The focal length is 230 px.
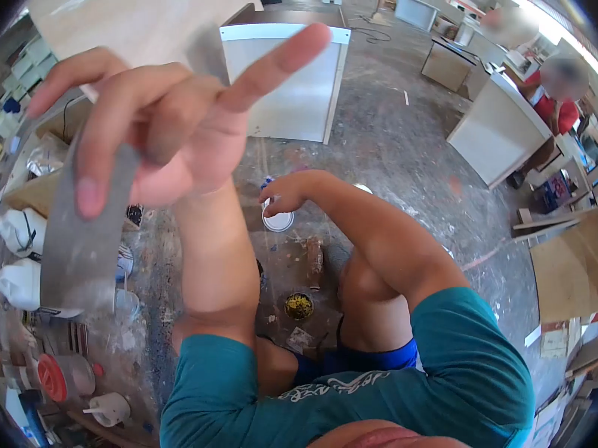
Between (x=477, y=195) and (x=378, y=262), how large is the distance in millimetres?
1148

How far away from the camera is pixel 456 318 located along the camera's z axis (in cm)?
19.2

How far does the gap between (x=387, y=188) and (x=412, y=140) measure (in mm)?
411

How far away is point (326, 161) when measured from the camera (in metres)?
1.015

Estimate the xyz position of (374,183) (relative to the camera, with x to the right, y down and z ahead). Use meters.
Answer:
(0.338, -0.185, 0.987)

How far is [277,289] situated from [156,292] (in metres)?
0.416

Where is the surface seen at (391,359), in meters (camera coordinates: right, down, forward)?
(0.180, 0.262, 0.363)

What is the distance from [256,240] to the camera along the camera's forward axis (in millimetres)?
864

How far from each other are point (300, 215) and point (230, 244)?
0.689 metres

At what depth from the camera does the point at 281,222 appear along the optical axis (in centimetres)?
76.3

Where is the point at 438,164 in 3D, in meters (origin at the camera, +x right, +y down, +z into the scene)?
(0.767, -0.329, 1.073)

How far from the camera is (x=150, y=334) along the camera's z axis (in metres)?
0.466

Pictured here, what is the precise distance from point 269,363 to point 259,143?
37.46 inches

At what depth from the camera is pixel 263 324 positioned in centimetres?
75.3

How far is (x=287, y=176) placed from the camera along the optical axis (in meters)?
0.396

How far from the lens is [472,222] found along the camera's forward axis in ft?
3.078

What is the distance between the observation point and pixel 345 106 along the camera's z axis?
1.163 metres
